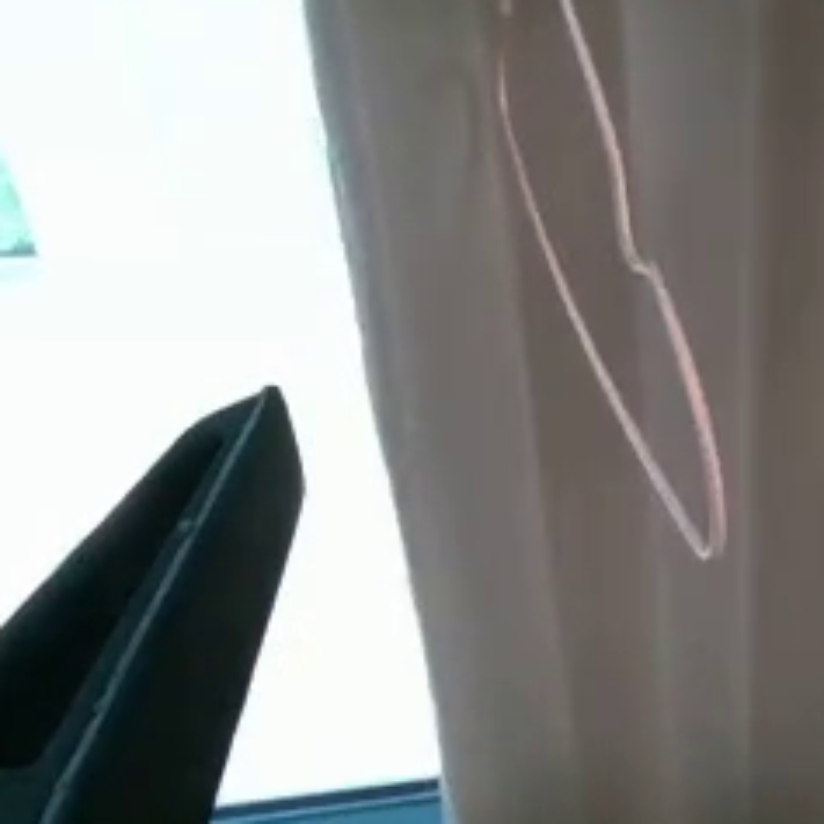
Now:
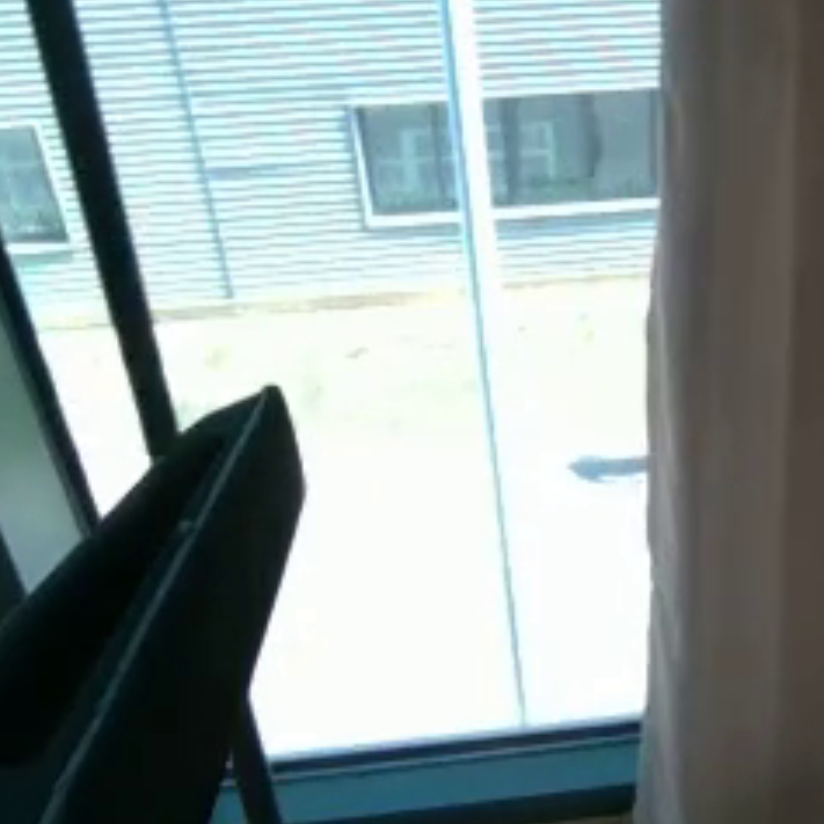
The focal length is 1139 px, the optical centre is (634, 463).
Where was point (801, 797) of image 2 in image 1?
out of view
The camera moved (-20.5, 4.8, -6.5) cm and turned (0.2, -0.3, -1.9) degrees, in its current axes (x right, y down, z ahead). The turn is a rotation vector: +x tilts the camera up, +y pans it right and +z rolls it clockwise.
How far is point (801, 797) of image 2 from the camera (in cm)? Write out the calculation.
In image 1: out of view, so can't triangulate
Depth ≈ 122.6 cm
